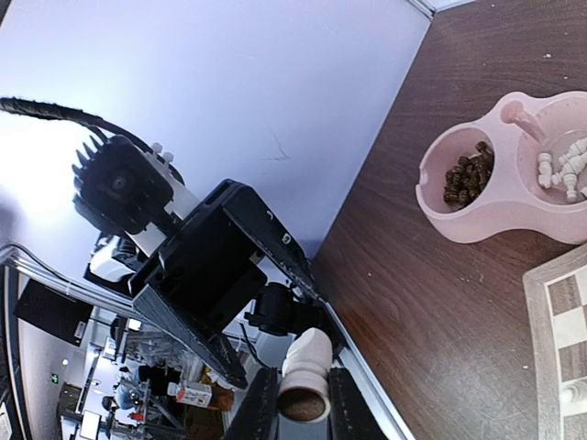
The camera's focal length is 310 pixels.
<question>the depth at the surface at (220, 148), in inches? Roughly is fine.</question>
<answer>around 25 in</answer>
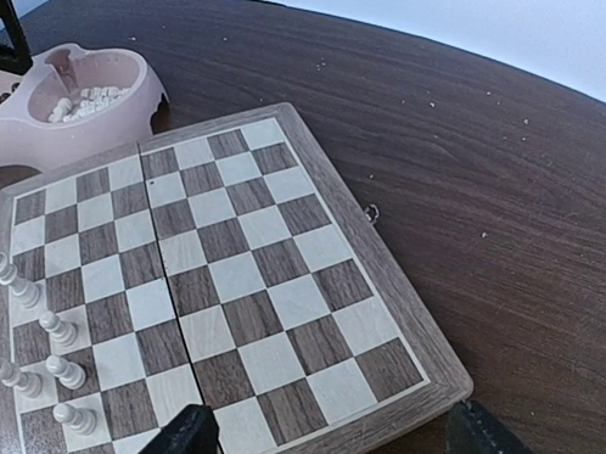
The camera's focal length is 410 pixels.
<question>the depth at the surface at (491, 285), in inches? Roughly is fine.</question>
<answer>around 11 in</answer>
